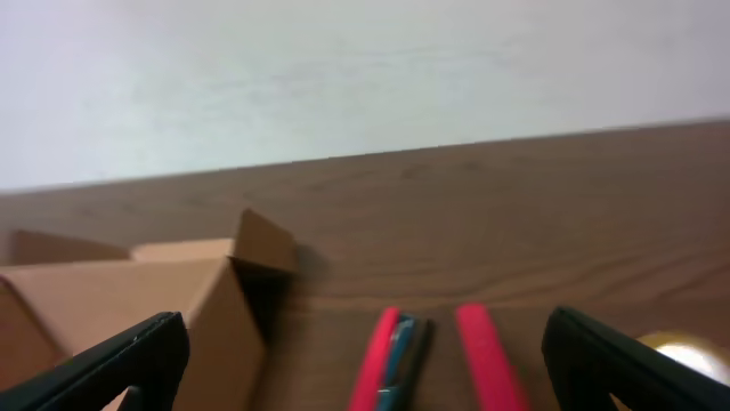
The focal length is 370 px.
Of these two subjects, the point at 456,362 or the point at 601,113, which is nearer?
the point at 456,362

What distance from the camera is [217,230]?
0.48 meters

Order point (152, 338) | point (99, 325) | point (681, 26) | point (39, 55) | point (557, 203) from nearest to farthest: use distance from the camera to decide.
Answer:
point (152, 338) < point (99, 325) < point (557, 203) < point (681, 26) < point (39, 55)

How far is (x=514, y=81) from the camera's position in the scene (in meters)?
0.55

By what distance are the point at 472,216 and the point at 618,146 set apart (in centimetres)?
27.5

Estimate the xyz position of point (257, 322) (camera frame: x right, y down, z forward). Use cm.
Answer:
(-9.4, 10.7, 33.4)

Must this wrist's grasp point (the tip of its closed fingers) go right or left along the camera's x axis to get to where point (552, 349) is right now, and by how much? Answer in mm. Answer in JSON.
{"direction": "right", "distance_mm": 48}

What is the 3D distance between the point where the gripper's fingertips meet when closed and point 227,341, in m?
0.18

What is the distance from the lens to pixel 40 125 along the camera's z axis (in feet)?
2.13

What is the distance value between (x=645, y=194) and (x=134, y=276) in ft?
1.70

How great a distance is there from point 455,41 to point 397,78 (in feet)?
0.32

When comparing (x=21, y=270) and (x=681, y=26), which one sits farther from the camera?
(x=681, y=26)

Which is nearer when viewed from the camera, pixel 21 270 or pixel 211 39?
pixel 21 270

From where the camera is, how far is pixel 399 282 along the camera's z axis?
0.35m

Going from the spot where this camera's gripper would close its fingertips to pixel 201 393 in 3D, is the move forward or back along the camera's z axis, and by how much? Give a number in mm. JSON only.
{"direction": "forward", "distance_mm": 101}

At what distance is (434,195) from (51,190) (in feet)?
2.32

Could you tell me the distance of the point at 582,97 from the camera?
21.82 inches

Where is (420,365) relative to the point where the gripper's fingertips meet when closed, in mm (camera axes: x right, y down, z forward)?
(44, 85, 178)

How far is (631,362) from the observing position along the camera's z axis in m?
0.07

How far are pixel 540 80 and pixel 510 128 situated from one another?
0.08 m

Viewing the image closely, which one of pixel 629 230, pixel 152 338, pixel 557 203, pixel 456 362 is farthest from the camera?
pixel 557 203

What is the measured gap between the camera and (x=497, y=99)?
566 mm

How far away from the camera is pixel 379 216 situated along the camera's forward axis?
455 millimetres

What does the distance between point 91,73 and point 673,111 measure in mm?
905

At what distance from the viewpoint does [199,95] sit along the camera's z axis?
58.4 cm

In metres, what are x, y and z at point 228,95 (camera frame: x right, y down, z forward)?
(-0.208, -0.170, 0.579)

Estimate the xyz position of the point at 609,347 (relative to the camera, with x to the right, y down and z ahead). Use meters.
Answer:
(0.048, 0.028, 0.071)
